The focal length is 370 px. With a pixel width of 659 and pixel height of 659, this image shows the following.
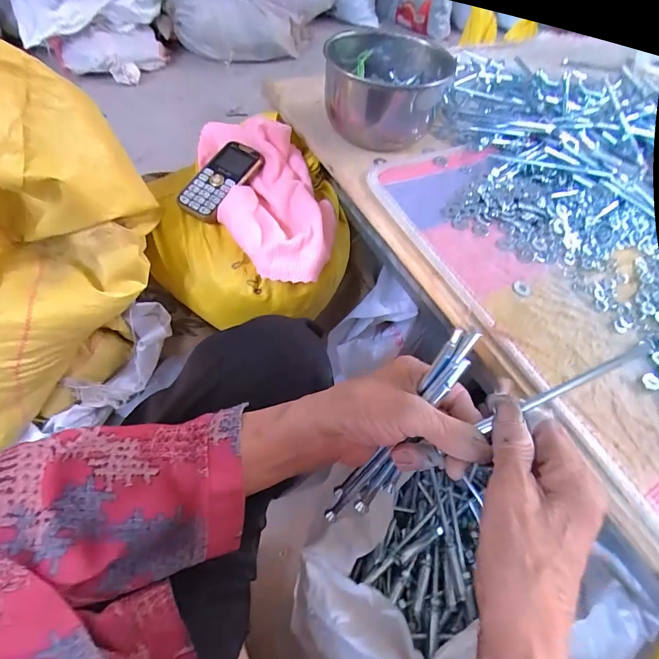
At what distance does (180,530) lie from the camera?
0.852 ft

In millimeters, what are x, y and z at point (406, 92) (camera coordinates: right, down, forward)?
(98, -304, 480)

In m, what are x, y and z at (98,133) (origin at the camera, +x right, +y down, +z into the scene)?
(-0.247, -0.209, 0.401)

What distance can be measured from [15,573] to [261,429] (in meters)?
0.162

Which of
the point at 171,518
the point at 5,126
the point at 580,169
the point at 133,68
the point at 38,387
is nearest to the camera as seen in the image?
the point at 171,518

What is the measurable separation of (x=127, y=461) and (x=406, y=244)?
0.334 meters

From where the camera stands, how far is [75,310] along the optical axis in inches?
15.29

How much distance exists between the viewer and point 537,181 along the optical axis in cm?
49.0

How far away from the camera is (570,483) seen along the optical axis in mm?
203

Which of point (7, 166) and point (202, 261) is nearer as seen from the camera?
point (7, 166)

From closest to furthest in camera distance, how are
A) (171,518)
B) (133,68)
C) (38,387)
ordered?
1. (171,518)
2. (38,387)
3. (133,68)

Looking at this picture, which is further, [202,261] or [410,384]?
[202,261]

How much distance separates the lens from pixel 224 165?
20.54 inches

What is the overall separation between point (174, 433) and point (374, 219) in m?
0.301

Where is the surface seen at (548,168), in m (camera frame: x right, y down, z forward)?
(0.291, -0.215, 0.500)

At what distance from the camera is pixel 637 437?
0.307m

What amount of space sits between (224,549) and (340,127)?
56.0cm

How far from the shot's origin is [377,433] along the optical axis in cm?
25.4

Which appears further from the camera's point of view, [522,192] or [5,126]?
[522,192]

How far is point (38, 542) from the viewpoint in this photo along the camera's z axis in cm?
23.1

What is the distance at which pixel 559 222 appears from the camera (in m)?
0.451

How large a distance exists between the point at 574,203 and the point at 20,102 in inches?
23.42

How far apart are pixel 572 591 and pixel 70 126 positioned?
53.5 centimetres
